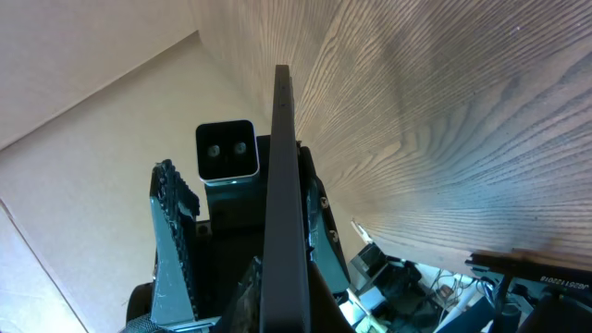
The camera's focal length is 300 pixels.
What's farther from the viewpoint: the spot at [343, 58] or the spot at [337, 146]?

The spot at [337, 146].

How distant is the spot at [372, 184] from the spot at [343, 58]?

27.0 cm.

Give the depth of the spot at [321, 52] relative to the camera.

40.5 cm.

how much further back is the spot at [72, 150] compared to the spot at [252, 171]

58.1 cm.

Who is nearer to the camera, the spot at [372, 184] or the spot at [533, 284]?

The spot at [533, 284].

